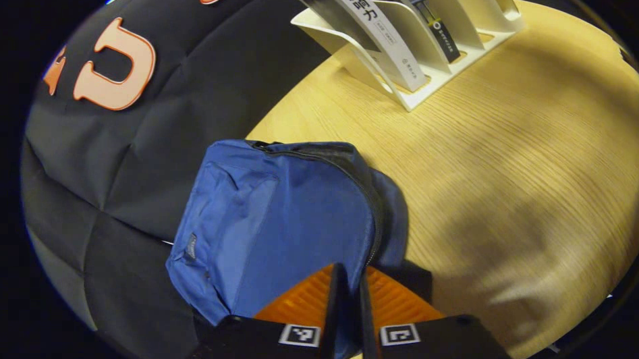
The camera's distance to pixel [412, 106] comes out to 25cm.
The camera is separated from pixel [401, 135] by 25cm.
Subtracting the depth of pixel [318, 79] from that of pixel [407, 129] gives -28cm.
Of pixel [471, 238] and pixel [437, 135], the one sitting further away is pixel [437, 135].
